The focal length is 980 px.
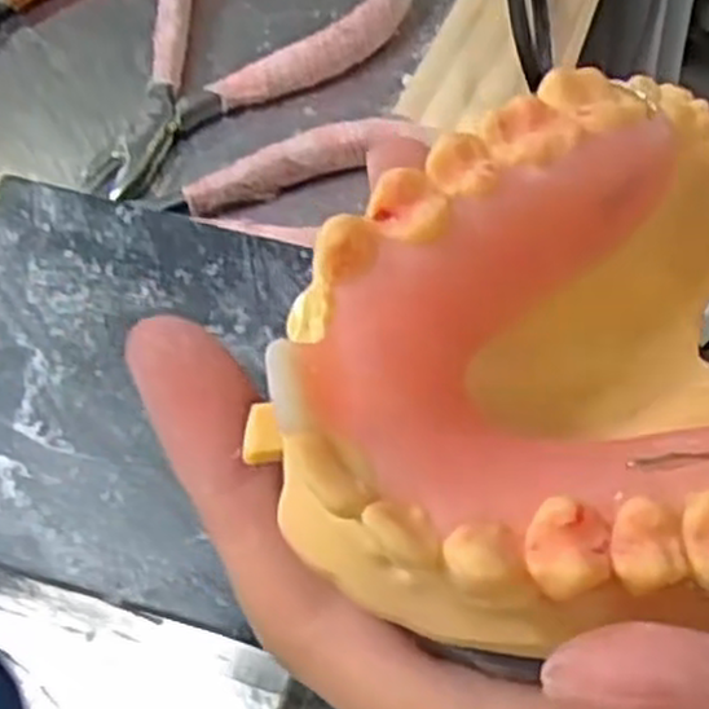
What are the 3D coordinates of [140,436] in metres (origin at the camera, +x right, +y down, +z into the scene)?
(-0.041, 0.017, 0.200)

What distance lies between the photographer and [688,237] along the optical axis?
0.124 meters

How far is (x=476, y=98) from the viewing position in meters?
0.333

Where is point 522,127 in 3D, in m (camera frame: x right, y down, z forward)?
(0.020, -0.026, 0.116)

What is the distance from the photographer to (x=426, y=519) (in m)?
0.097

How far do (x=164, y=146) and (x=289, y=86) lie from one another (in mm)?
45

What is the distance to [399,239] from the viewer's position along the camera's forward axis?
11.1 cm

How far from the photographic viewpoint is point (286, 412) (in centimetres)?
10.0

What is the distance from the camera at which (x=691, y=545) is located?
94 mm

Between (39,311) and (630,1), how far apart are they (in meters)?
0.467

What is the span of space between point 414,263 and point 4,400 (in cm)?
12.6

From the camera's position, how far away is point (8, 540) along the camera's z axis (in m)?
0.192

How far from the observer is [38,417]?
0.204m

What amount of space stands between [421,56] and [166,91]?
8.6 centimetres

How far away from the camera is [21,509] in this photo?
19.5cm

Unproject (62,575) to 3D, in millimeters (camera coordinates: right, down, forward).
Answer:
(-54, 42, 188)
